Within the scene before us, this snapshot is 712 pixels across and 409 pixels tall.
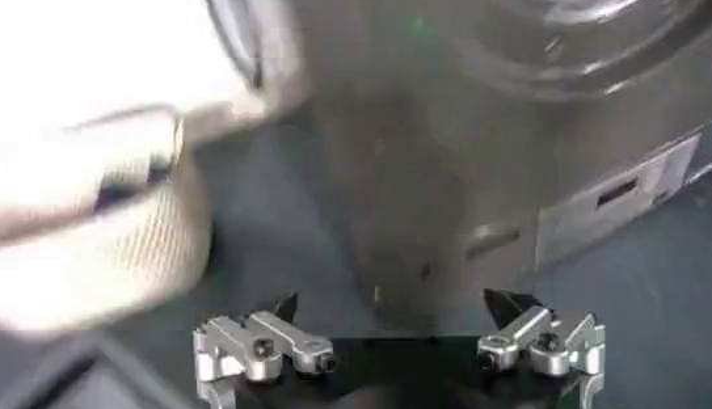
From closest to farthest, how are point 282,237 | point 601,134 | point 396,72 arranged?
point 396,72
point 601,134
point 282,237

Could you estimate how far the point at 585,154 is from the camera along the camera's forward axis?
49.6cm

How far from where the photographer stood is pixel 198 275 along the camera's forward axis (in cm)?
75.1

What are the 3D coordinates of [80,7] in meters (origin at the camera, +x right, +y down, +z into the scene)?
(-0.567, -0.408, 0.910)

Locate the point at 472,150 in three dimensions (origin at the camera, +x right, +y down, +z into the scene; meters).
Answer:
(0.118, -0.055, 0.432)

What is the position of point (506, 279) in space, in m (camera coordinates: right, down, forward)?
(0.210, 0.104, 0.592)

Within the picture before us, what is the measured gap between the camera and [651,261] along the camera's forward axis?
58.0 cm

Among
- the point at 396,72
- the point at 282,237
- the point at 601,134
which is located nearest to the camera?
the point at 396,72

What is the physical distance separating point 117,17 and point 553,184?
3.084 feet

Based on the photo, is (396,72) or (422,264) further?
(422,264)

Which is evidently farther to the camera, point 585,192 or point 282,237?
point 282,237

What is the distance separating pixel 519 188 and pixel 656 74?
0.190 meters

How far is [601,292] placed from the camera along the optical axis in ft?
1.856

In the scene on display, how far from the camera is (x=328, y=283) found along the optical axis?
703mm

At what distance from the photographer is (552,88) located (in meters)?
0.413

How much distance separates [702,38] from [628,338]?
35.1 centimetres

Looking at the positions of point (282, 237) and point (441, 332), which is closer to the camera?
point (441, 332)

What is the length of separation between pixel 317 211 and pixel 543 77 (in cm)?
54.3

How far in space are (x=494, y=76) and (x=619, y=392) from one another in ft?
1.236

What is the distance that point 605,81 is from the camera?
1.423ft

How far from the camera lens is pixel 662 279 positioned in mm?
555

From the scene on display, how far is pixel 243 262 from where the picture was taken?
793mm

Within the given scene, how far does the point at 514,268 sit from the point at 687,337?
20.9cm
